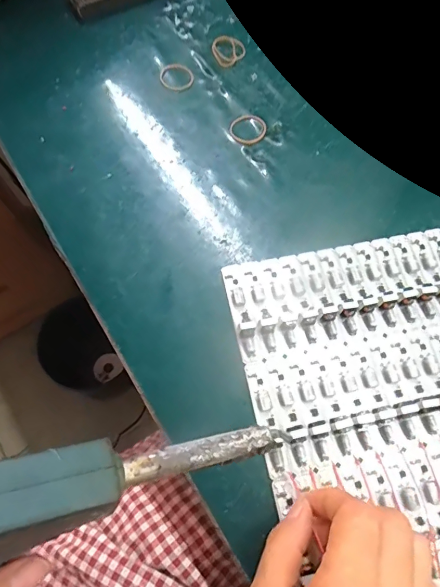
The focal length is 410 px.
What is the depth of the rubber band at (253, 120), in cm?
35.7
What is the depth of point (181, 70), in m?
0.38
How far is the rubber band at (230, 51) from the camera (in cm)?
39.1
